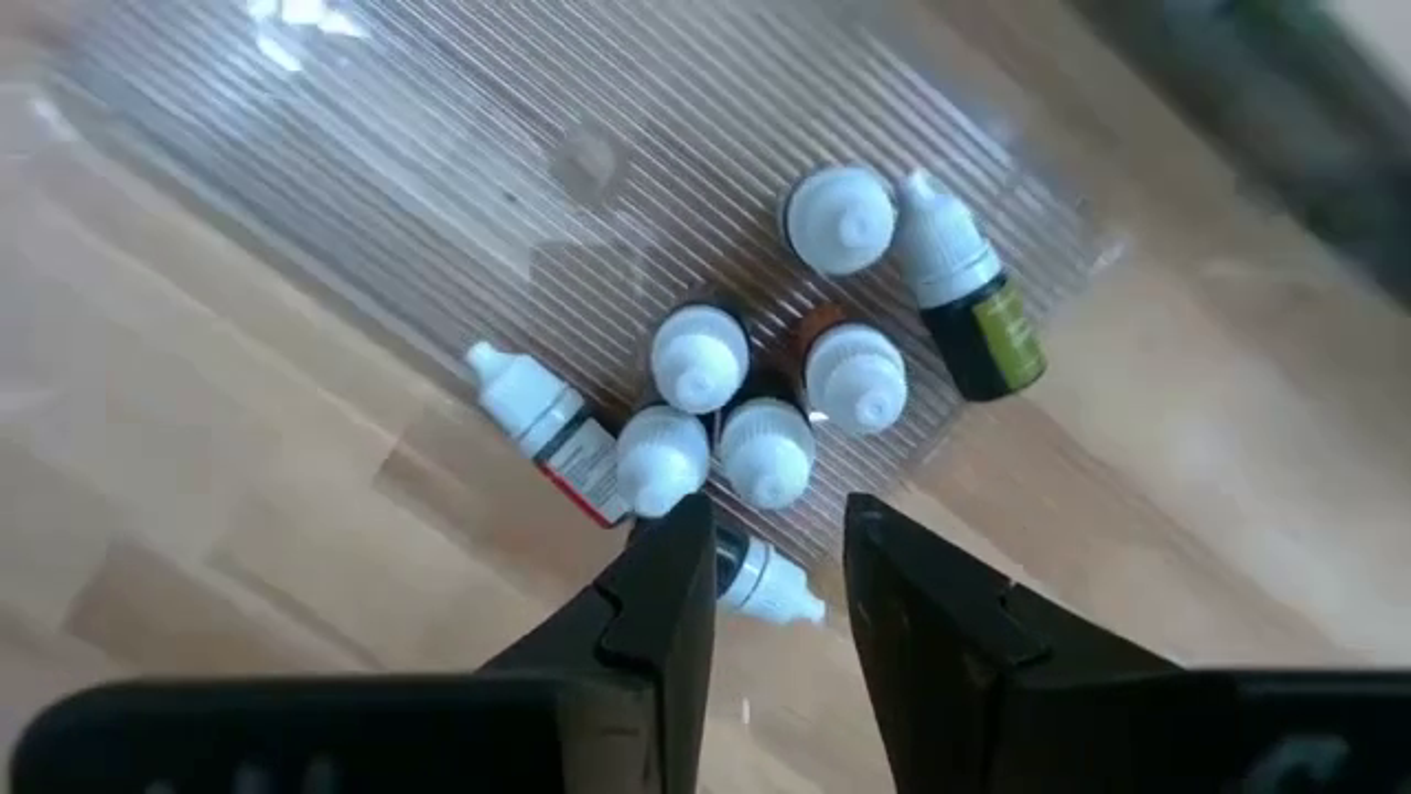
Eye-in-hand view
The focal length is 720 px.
estimated width of the pale round cap at (702, 342): 17mm.
the pale round cap at (702, 342) depth from viewpoint: 123mm.
the small bottle at (536, 406) observed depth: 150mm.
